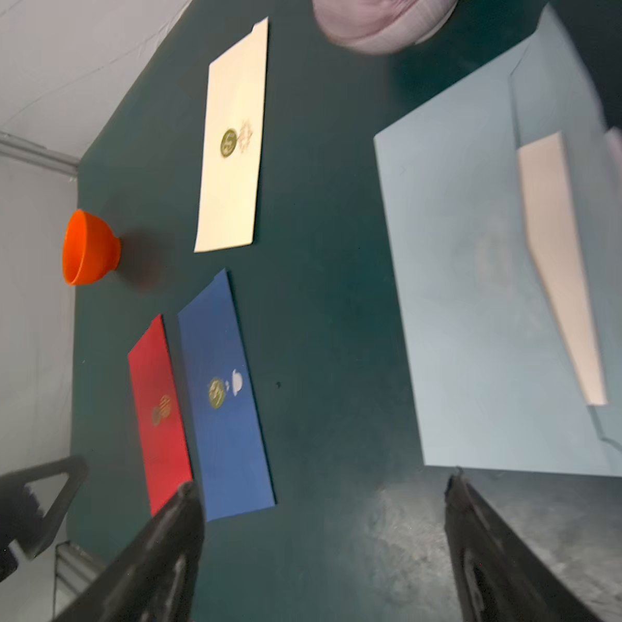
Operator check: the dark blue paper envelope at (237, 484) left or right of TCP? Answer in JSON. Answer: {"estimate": "left"}
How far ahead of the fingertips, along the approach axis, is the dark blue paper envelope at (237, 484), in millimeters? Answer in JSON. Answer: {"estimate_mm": 164}
